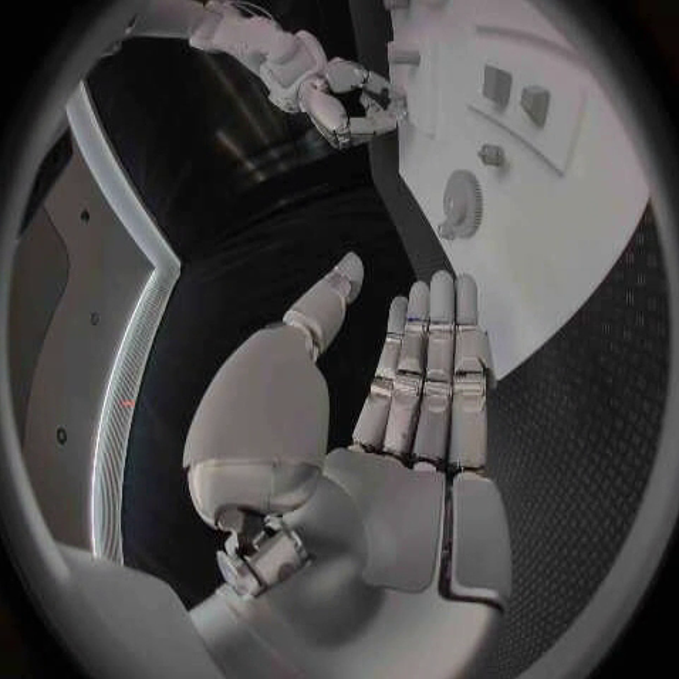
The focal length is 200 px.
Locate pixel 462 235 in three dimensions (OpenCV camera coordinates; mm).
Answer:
(141, -96, 181)

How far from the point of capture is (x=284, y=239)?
1193mm

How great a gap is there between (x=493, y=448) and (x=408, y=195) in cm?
39.8

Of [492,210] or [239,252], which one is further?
[239,252]

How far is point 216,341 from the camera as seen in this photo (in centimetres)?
95.1

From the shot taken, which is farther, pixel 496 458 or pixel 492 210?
pixel 496 458

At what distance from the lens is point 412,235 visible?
0.385m

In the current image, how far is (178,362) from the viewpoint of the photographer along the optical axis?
94.7 centimetres

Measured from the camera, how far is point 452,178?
0.163 m

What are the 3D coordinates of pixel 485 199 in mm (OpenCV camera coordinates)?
(141, -109, 134)

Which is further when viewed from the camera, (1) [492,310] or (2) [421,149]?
(2) [421,149]

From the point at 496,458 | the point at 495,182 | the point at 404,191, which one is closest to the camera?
the point at 495,182

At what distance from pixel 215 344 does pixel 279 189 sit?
1.000 metres

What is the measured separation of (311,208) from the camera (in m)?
1.277

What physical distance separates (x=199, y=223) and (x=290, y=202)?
0.840 m

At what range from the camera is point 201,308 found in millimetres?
1107

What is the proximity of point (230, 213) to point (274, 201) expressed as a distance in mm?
396

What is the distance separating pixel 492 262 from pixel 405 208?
0.972ft

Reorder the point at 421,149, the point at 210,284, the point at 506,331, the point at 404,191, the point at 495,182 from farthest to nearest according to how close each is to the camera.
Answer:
the point at 210,284 → the point at 404,191 → the point at 421,149 → the point at 506,331 → the point at 495,182

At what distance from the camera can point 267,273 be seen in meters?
1.084

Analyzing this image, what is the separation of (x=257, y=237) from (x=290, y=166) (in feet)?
1.574

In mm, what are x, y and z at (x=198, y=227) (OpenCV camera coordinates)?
(-1255, -790, 1320)

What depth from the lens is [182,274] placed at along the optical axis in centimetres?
139.9
